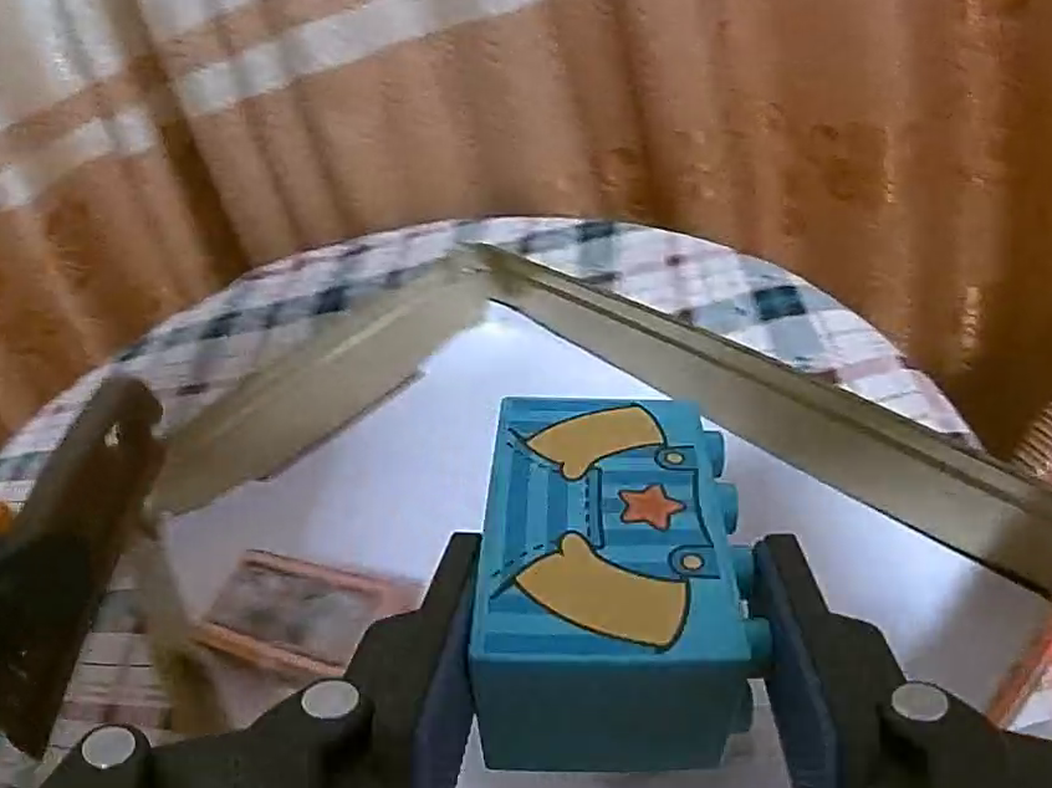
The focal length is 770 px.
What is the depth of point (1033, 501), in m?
0.165
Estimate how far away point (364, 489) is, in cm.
29.7
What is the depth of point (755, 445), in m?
0.258
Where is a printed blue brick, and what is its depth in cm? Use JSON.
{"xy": [612, 641], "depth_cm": 9.6}
